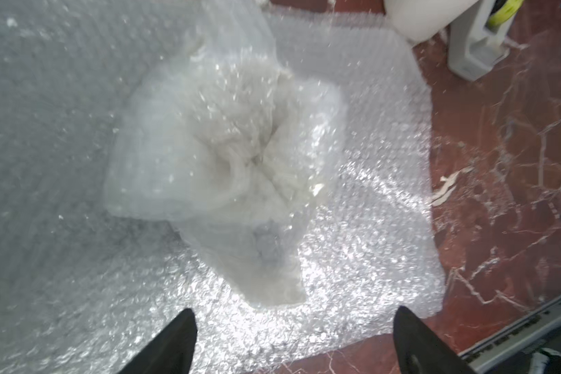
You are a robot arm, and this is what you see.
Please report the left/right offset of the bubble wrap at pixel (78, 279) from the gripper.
I'd say 159 mm left.
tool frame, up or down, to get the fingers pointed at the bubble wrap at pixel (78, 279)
The gripper should go down.
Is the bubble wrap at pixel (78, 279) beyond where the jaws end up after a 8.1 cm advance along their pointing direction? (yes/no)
No.
